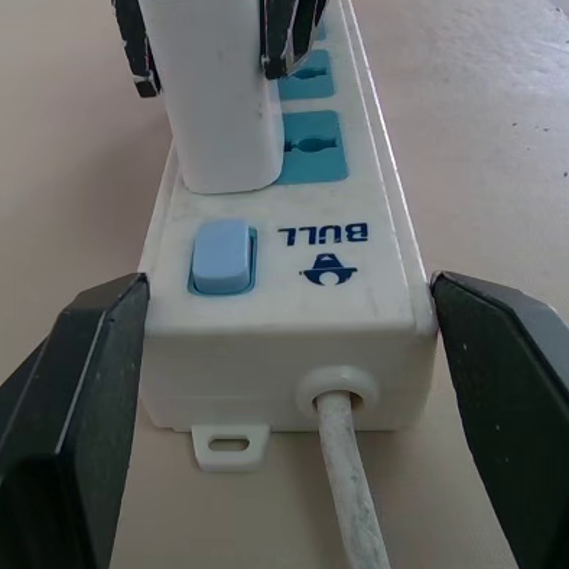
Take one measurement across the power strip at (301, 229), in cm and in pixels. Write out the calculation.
Real span ≈ 5.9 cm
Opposite edges: (145, 272), (405, 201)
Apparent span = sqrt((405 - 145)^2 + (272 - 201)^2) = 270 px
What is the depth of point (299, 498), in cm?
11.0
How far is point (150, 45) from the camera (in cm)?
11.2
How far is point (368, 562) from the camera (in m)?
0.086
